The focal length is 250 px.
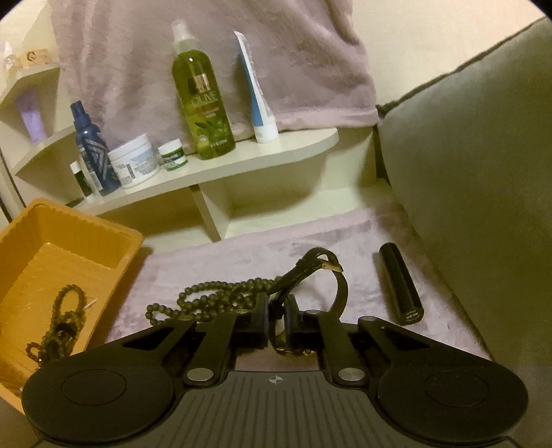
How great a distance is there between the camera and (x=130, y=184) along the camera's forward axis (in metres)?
0.298

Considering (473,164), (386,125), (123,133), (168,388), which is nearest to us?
(168,388)

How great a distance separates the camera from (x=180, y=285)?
26.8 centimetres

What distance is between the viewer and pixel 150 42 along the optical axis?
23.2 cm

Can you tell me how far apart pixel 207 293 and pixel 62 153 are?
39.3cm

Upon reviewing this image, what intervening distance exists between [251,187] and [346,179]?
137mm

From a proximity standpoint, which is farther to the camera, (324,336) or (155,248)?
(155,248)

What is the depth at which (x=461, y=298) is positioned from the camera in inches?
6.35

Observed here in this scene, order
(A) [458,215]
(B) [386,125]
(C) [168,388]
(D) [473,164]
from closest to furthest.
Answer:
(C) [168,388], (D) [473,164], (A) [458,215], (B) [386,125]

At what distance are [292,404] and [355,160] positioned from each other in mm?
345

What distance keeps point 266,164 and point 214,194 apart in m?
0.095

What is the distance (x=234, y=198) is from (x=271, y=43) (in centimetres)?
22.6

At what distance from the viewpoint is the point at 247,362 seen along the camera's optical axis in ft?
0.586

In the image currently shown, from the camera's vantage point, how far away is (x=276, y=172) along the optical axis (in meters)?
0.358

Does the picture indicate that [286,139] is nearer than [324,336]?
No

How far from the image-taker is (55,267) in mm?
271

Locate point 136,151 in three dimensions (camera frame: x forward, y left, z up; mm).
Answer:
(281, 174, 110)

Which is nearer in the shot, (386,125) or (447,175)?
(447,175)

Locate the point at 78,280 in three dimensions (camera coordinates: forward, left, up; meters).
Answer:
(0.278, 0.269, -0.057)

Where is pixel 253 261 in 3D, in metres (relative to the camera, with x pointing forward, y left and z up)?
(0.274, 0.022, -0.024)

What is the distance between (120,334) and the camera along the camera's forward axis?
0.224m

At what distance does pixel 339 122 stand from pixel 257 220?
166 mm

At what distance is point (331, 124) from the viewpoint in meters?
0.285
